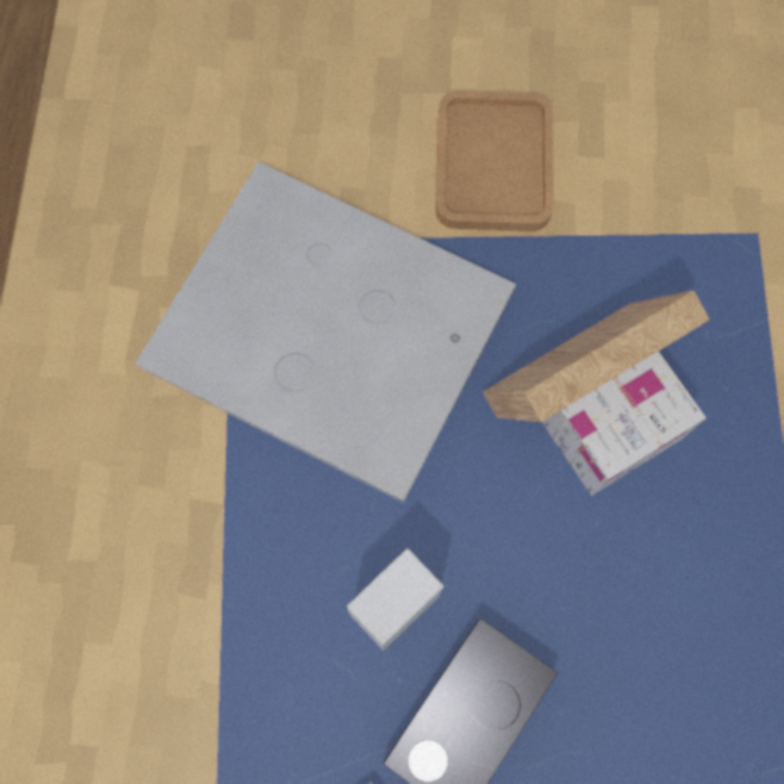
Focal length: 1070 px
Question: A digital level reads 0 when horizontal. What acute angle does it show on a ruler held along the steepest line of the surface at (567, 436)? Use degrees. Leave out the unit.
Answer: 90

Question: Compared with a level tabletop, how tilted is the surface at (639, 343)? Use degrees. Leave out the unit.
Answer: 19

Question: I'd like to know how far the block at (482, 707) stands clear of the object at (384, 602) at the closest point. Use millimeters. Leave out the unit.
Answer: 30

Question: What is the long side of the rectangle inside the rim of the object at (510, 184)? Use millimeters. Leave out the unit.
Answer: 96

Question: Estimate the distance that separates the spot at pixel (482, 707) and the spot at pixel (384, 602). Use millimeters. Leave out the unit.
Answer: 107

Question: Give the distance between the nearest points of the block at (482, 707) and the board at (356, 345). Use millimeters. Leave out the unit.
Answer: 95

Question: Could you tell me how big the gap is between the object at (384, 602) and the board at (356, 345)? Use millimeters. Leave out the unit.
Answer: 42

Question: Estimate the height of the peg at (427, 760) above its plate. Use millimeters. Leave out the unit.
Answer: 15

